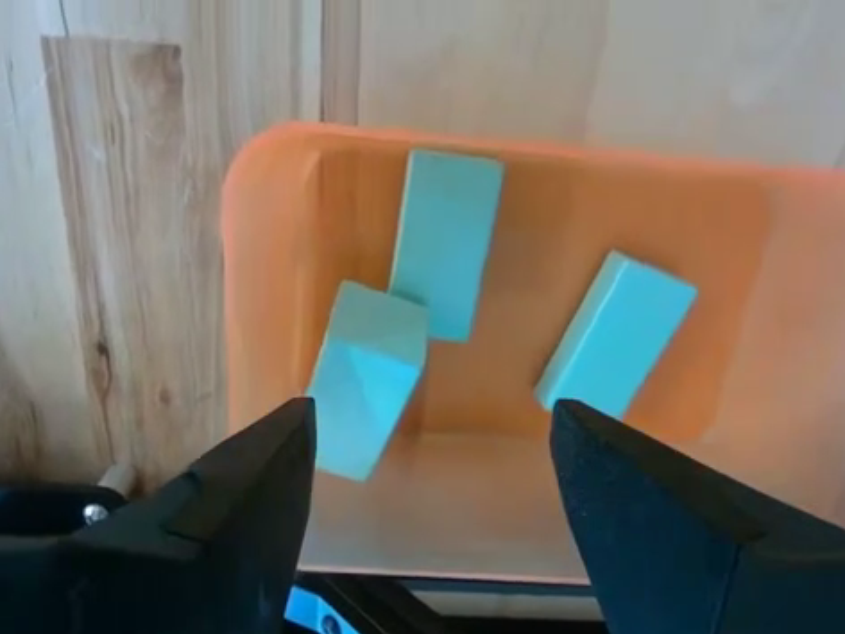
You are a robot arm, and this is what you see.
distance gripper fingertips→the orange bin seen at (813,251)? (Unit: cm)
Around 18.3 cm, I'd say.
